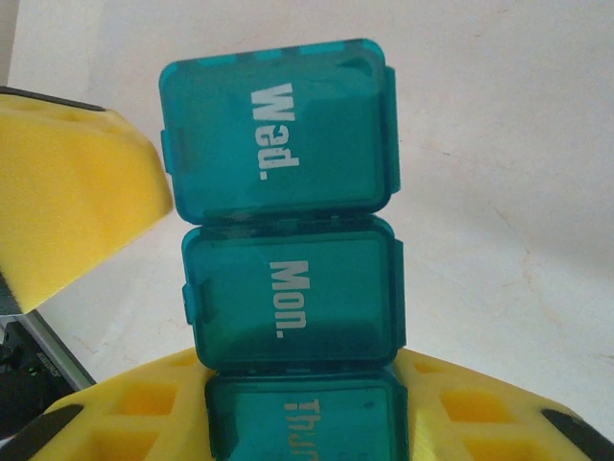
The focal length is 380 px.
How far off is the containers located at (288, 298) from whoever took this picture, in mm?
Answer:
67 mm or so.
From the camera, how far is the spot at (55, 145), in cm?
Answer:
Roughly 7.2 cm from the viewpoint.
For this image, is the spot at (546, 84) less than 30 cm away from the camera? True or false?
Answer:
True.
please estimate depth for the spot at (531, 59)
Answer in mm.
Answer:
Approximately 150 mm.
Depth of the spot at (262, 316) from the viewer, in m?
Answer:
Approximately 0.068 m.
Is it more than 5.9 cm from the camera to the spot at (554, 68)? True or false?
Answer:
True.
